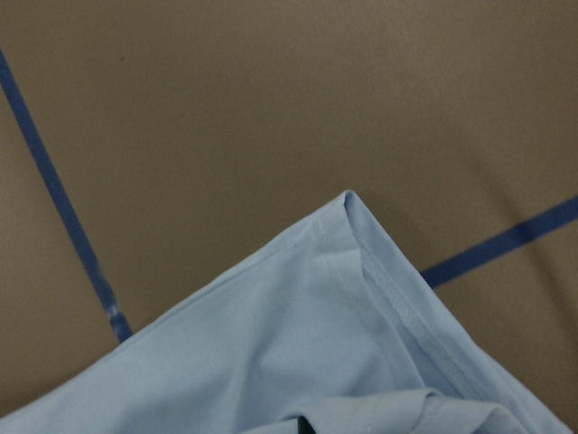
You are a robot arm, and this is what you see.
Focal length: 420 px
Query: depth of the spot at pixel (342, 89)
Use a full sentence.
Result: Along the camera's viewing axis, the spot at pixel (342, 89) is 216 millimeters out.
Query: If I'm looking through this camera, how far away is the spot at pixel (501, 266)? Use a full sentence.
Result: The distance from the camera to the spot at pixel (501, 266) comes out to 200 millimeters.
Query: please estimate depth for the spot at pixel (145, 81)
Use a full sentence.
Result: Looking through the camera, the spot at pixel (145, 81) is about 239 millimeters away.
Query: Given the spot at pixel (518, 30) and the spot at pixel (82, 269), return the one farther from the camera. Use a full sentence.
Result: Between the spot at pixel (518, 30) and the spot at pixel (82, 269), the more distant from the lens is the spot at pixel (82, 269).
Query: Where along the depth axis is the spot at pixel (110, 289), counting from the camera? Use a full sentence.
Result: The distance from the camera to the spot at pixel (110, 289) is 240 millimeters.
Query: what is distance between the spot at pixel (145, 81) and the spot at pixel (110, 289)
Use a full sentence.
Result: The 3D distance between the spot at pixel (145, 81) and the spot at pixel (110, 289) comes to 121 millimeters.
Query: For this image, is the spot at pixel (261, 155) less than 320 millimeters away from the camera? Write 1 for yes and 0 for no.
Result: 1
